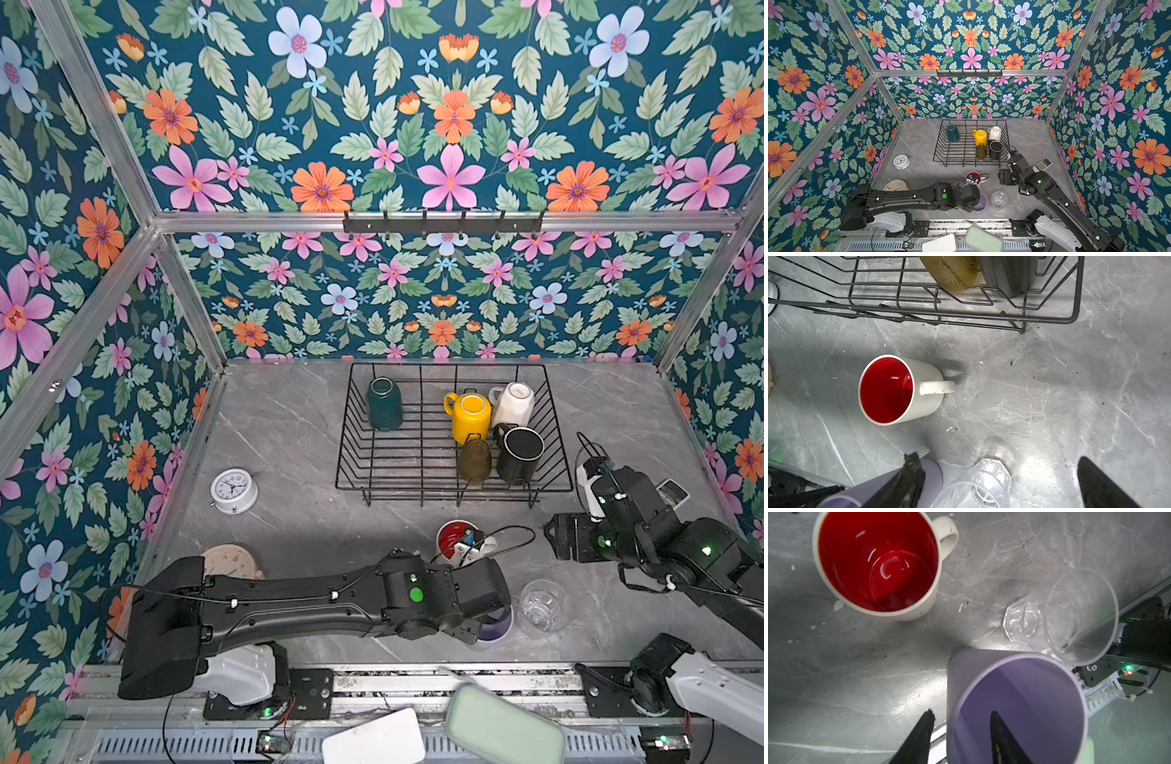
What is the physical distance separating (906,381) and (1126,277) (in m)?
0.374

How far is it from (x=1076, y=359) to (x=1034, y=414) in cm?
9.7

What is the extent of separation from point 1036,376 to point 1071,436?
9.2cm

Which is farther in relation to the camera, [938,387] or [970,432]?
[970,432]

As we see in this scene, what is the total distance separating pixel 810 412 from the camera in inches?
16.13

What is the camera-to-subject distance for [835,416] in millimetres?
386

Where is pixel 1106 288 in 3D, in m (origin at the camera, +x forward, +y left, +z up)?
(0.212, -0.199, 0.127)

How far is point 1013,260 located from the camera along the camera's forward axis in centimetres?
16.5

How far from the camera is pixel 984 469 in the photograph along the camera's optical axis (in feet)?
0.807

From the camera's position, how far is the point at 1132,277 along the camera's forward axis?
0.199 metres

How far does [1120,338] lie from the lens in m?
0.204

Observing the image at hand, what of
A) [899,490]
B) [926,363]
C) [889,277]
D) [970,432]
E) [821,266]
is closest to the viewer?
[899,490]

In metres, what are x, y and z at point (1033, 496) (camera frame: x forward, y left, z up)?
(0.244, -0.092, -0.151)

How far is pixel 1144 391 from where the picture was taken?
0.634 ft

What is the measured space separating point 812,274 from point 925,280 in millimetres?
290

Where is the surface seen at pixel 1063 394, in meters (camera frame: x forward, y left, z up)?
(0.231, -0.137, -0.018)

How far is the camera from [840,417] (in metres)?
0.380

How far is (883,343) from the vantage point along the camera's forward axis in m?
0.353

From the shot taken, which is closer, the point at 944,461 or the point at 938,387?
the point at 938,387

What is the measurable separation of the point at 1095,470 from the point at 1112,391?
194mm

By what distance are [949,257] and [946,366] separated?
15.0 centimetres

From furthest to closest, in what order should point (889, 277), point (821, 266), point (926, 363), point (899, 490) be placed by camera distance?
point (821, 266)
point (889, 277)
point (926, 363)
point (899, 490)

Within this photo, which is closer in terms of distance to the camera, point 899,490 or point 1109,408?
point 899,490
